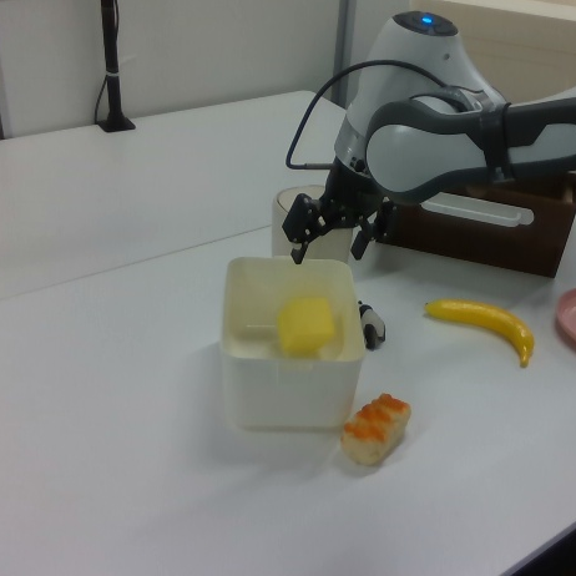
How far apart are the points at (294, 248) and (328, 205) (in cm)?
8.1
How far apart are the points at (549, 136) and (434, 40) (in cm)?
18.8
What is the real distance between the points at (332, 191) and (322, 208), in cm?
2.8
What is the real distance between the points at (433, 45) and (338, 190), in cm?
21.3
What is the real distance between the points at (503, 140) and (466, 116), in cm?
4.2
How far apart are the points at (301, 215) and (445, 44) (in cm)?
26.7
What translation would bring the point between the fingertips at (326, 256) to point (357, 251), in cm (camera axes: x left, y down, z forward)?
-4.2, -0.7, 1.1
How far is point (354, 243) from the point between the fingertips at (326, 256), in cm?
4.5
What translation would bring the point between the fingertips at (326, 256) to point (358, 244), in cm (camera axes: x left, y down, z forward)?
-4.4, -1.5, 0.7
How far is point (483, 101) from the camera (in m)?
0.765
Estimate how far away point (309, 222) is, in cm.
95.8
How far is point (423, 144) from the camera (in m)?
0.699
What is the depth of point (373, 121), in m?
0.739
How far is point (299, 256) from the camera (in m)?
0.977
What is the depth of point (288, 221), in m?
0.946
